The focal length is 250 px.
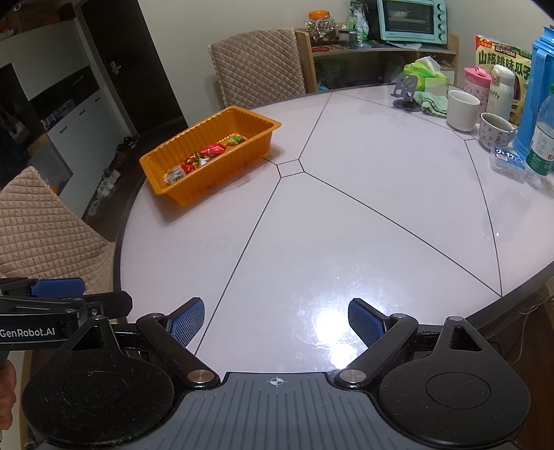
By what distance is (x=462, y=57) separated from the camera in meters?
0.890

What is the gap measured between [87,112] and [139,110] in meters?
0.806

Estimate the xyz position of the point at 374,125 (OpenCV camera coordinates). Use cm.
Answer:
(23.0, -26.8, 54.1)

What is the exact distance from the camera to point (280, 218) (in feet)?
1.346

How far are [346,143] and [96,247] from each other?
1.051m

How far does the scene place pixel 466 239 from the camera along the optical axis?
31.2 centimetres

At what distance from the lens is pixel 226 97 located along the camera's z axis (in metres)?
1.180

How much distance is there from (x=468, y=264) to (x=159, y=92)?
3298mm

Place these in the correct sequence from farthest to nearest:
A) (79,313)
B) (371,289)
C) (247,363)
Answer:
(371,289) → (247,363) → (79,313)

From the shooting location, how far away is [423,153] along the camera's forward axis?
0.449 m

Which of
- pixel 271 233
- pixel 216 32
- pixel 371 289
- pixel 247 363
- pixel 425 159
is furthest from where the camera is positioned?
pixel 216 32

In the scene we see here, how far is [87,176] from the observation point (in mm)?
1948

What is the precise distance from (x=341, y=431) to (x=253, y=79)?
1395 mm

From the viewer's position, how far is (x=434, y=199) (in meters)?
0.370

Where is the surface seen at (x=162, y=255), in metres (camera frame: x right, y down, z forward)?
(-0.197, 0.028, 0.415)

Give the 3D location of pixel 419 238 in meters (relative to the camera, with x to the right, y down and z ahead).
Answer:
(0.206, 0.000, 0.333)

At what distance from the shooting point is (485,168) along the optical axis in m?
0.389

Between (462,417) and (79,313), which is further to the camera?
(79,313)

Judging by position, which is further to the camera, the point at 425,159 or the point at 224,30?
the point at 224,30

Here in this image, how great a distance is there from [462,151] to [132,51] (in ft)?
10.776

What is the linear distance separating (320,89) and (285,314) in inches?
47.65

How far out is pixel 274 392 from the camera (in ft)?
0.171

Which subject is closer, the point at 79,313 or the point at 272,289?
the point at 79,313
